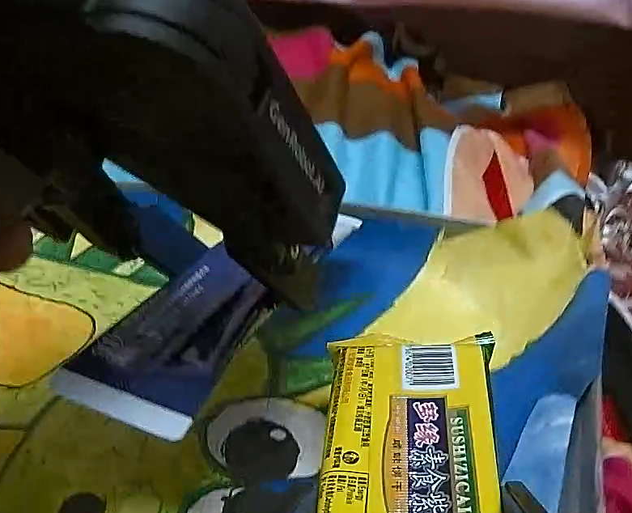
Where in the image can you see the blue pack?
(167, 327)

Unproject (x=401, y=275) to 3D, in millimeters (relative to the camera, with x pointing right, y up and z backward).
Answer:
(44, -10, -309)

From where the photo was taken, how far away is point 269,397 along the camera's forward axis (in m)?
0.243

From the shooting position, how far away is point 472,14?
0.518 meters

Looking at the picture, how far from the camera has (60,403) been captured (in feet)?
0.816

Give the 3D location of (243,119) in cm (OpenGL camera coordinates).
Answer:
(-1.5, 2.7, -11.6)

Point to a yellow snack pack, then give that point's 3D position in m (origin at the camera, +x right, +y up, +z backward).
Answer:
(408, 481), at (0.021, -0.053, -0.136)

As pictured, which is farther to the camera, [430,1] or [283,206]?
[430,1]

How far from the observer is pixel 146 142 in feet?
0.414

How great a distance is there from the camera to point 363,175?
1.234ft

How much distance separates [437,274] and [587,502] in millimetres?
167

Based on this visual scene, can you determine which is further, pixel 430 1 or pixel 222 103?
pixel 430 1

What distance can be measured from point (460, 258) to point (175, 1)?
23.0cm

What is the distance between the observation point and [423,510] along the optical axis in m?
0.128

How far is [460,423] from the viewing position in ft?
0.490

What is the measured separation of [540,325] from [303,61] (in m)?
0.299

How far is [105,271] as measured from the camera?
13.68 inches

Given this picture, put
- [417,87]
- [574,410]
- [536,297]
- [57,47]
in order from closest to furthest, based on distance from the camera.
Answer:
[57,47] → [574,410] → [536,297] → [417,87]

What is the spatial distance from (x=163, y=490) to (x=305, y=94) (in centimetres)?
30.2
